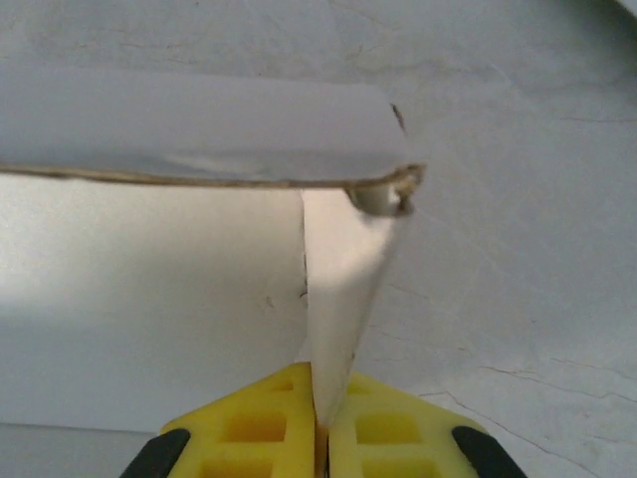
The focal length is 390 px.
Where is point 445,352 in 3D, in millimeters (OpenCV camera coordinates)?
(49, 42, 146)

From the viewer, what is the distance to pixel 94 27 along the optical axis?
144 mm

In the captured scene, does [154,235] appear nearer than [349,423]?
No

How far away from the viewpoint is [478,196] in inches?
5.70

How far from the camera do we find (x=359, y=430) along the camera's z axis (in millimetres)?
69

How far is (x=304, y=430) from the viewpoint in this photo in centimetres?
6.3

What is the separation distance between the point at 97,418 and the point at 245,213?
0.321ft

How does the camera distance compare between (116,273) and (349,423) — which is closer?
(349,423)

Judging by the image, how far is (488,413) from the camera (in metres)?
0.146

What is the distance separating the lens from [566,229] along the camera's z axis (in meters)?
0.145

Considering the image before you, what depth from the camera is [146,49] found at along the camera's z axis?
14.4cm

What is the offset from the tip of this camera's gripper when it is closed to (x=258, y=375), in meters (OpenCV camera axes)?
(-0.022, 0.016, 0.054)

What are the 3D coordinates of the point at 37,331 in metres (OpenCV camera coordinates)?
(-0.103, 0.034, 0.144)

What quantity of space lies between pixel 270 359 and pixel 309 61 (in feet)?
0.367

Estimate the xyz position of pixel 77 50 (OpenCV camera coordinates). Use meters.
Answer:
(-0.088, -0.071, 0.144)

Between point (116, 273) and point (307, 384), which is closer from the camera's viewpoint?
point (307, 384)

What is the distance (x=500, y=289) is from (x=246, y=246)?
0.312ft

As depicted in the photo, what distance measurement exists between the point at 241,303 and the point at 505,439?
11.2cm

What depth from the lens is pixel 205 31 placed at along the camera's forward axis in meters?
0.144

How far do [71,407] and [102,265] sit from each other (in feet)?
0.190

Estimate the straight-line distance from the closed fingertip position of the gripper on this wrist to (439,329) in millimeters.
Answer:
70

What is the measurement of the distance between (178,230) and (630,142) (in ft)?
0.554

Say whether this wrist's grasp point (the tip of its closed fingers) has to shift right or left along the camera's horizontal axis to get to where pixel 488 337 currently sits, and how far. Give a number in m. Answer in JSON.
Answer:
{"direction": "right", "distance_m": 0.064}

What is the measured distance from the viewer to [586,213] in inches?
5.70

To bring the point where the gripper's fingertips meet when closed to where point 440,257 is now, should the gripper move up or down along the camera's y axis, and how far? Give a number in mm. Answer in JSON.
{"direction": "up", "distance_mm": 29}
